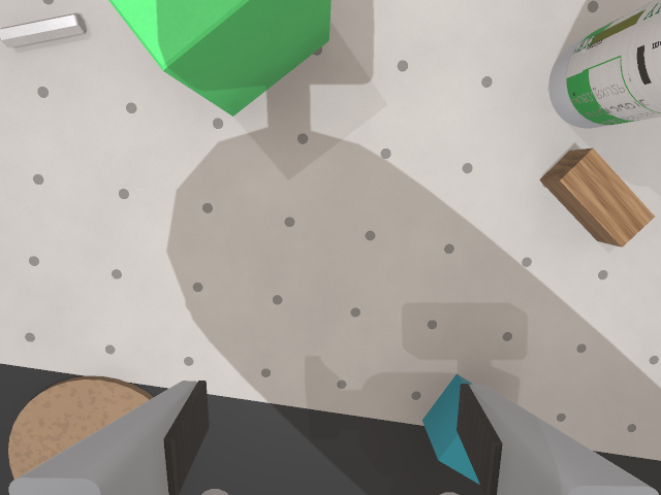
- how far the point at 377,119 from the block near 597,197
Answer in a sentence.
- The distance of the point at 377,119 from the block near 597,197 is about 10.8 centimeters.
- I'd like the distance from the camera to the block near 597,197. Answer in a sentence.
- As far as I can tell, the block near 597,197 is 19.1 centimeters from the camera.
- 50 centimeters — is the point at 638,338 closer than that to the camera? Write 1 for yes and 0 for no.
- 1
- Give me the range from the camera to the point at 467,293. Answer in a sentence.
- The range from the camera to the point at 467,293 is 21.7 centimeters.
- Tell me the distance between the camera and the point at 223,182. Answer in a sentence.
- The distance between the camera and the point at 223,182 comes out to 20.4 centimeters.
